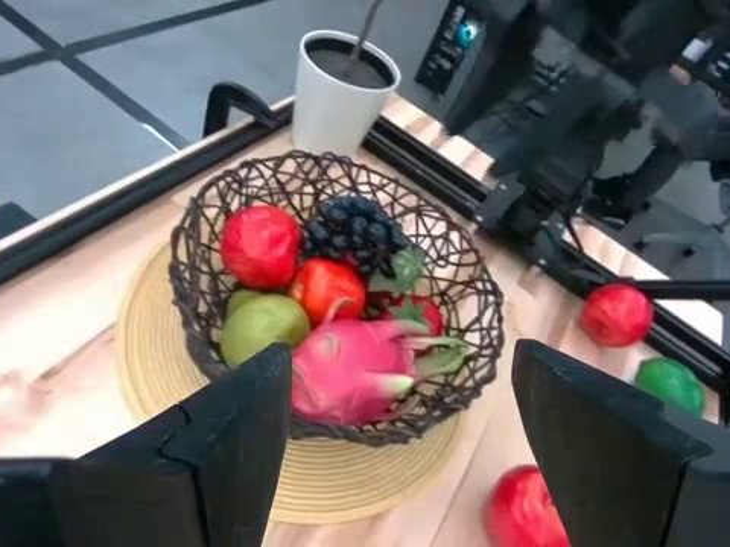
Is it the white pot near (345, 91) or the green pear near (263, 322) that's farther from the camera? white pot
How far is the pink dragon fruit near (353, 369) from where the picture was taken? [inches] 15.0
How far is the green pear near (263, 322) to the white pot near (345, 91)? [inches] 12.7
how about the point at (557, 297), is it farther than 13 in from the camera Yes.
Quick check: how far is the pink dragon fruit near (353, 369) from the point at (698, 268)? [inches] 104.2
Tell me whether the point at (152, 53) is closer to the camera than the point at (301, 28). Yes.
